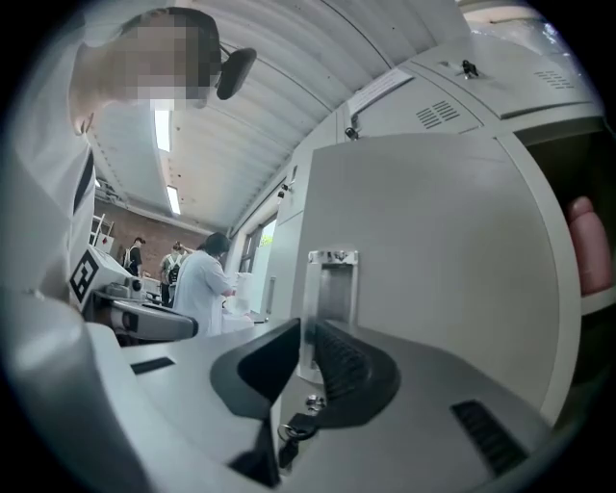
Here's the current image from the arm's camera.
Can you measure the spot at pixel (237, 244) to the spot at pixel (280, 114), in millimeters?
The spot at pixel (280, 114) lies at a distance from the spot at pixel (237, 244) of about 3366 mm.

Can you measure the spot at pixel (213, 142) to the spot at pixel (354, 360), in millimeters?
The spot at pixel (354, 360) lies at a distance from the spot at pixel (213, 142) of about 2504 mm.

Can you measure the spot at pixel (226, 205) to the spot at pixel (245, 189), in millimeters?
The spot at pixel (245, 189) lies at a distance from the spot at pixel (226, 205) of about 941 mm.

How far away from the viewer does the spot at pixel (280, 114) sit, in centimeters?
The spot at pixel (280, 114) lies at roughly 126.0 cm from the camera.

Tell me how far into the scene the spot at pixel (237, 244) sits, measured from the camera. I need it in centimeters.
Seen from the camera, the spot at pixel (237, 244) lies at a depth of 380.0 cm.

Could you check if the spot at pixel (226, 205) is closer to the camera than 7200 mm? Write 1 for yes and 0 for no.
1

